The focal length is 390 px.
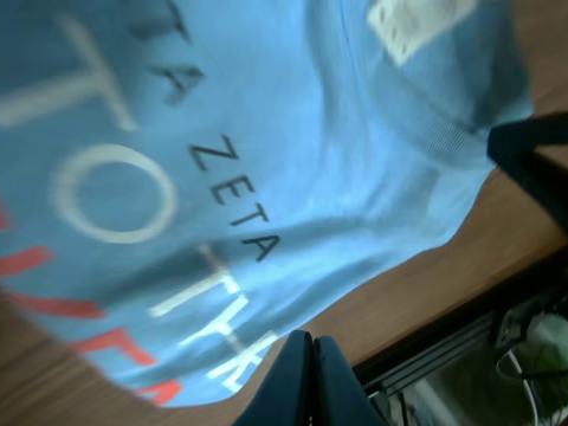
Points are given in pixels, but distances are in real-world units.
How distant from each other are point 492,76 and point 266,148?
0.106 meters

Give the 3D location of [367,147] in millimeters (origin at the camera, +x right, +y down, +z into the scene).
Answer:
(36, -28, 162)

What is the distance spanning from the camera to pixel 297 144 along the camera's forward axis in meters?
0.148

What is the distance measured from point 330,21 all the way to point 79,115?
8.5cm

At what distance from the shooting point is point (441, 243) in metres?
0.220

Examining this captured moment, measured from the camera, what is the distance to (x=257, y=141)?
141 mm

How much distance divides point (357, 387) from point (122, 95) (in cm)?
10.5

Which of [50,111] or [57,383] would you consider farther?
[57,383]

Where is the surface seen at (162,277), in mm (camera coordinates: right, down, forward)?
(-46, 25, 152)

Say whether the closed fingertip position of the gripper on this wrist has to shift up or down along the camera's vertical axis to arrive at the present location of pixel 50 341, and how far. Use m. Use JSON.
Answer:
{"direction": "down", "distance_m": 0.030}

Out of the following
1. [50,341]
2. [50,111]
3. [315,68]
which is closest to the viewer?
[50,111]

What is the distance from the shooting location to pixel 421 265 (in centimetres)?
29.1

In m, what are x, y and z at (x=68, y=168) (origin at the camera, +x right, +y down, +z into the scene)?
(-0.066, -0.014, 0.122)

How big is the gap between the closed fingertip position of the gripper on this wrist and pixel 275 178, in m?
0.075

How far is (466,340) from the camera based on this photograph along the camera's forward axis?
359 mm

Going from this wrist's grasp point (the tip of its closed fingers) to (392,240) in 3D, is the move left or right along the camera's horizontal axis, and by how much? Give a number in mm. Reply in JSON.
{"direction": "right", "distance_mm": 50}

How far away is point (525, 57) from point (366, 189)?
133mm

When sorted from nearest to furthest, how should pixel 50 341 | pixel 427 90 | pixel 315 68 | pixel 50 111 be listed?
pixel 50 111
pixel 315 68
pixel 427 90
pixel 50 341

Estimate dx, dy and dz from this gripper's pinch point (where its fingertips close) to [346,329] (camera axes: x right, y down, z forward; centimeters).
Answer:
(4.3, 5.8, 20.5)

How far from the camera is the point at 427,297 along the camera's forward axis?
0.324 meters

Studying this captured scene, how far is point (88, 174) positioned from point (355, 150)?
3.91 inches

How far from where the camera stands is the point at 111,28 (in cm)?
11.0

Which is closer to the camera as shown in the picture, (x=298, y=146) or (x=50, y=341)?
(x=298, y=146)

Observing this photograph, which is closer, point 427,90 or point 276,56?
point 276,56

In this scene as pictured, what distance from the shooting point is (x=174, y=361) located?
170mm

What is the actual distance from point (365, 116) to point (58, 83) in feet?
0.344

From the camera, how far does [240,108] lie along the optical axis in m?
0.133
